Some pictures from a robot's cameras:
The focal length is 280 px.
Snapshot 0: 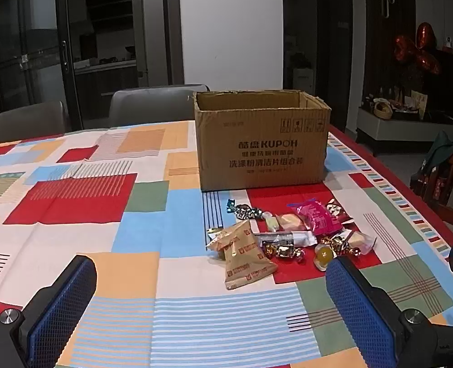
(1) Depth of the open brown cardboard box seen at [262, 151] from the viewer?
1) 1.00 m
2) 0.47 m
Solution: 2)
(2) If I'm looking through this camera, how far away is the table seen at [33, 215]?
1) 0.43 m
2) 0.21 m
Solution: 1)
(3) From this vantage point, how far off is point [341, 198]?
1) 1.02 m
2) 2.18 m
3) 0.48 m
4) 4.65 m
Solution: 3)
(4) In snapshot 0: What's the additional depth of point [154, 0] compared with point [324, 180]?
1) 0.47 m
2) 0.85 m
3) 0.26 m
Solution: 2)
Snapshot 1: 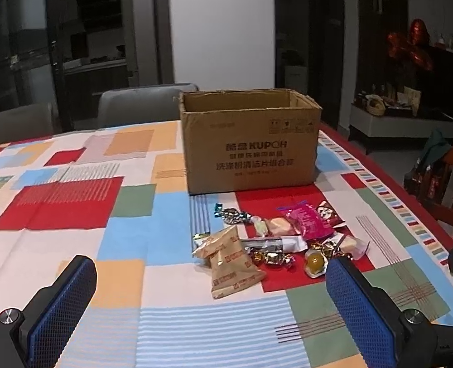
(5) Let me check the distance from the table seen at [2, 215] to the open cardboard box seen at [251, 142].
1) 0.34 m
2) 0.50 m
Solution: 2)
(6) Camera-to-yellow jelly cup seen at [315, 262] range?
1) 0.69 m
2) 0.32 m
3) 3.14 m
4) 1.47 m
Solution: 2)
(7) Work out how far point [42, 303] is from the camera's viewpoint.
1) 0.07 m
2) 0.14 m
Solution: 1)
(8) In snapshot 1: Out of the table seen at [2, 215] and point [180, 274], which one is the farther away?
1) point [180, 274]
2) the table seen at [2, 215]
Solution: 2)
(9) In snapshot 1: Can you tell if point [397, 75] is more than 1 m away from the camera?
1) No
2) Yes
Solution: 2)
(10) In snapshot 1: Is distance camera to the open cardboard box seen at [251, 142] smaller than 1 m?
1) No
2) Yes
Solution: 2)
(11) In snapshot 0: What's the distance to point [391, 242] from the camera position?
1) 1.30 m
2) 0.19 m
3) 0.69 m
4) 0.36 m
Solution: 4)
